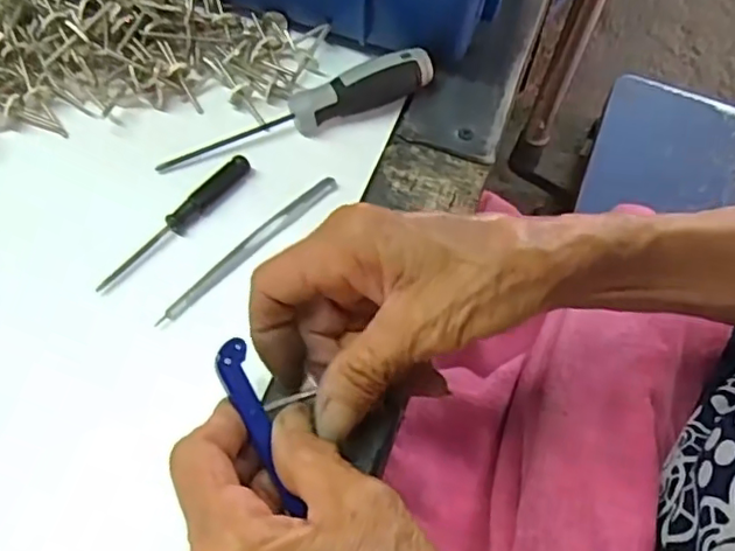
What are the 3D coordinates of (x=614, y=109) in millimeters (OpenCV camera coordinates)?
(418, -282, 1156)

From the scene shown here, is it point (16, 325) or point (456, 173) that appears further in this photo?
point (456, 173)

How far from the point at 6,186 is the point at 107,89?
0.237 ft

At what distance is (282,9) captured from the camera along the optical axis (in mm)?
393

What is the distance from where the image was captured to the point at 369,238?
231mm

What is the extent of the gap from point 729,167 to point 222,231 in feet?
3.33

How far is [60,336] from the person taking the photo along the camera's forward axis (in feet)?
0.97

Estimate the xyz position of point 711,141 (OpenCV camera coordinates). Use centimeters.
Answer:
(56.3, -21.9, 111.9)

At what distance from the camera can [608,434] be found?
1.044 ft

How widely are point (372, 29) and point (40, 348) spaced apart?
0.23 meters

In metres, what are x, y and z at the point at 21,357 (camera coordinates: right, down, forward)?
(-0.147, 0.035, 0.290)

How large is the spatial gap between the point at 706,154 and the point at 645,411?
3.003ft

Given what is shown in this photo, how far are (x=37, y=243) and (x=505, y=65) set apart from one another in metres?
0.26

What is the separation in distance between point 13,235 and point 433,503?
237mm

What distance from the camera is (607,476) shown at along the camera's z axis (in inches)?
11.96

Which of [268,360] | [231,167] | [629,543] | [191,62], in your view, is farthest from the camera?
[191,62]

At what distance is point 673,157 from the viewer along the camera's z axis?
3.595 feet

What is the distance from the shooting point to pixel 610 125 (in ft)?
3.75

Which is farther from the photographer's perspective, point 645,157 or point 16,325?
point 645,157

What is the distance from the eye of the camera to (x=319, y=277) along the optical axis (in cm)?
23.8

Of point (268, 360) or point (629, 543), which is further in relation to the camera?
point (629, 543)

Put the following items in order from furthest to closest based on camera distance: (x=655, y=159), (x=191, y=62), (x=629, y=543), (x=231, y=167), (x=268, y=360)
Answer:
(x=655, y=159)
(x=191, y=62)
(x=231, y=167)
(x=629, y=543)
(x=268, y=360)

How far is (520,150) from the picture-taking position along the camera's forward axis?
43.88 inches
